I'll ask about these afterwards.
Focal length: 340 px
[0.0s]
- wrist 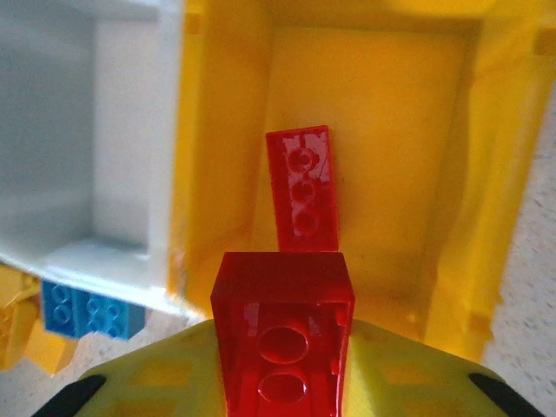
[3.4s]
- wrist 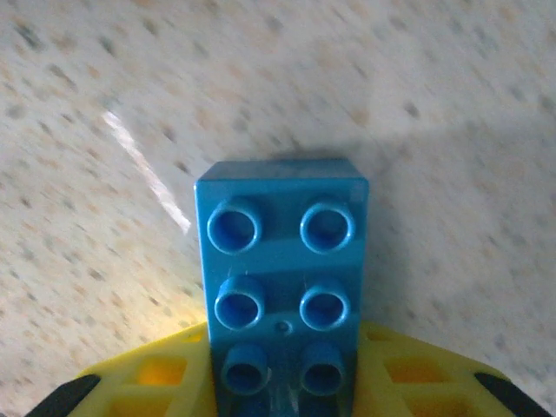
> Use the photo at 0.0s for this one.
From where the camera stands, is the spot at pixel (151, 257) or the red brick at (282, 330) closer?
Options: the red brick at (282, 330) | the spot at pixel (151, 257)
the red brick at (282, 330)
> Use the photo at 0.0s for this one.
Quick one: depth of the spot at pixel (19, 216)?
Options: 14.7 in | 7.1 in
7.1 in
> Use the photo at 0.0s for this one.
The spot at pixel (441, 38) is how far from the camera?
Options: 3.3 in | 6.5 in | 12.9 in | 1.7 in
6.5 in
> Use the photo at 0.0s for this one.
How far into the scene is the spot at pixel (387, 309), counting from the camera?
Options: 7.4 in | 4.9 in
7.4 in
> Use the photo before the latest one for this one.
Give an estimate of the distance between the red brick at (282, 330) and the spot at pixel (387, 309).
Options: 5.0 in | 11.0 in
5.0 in
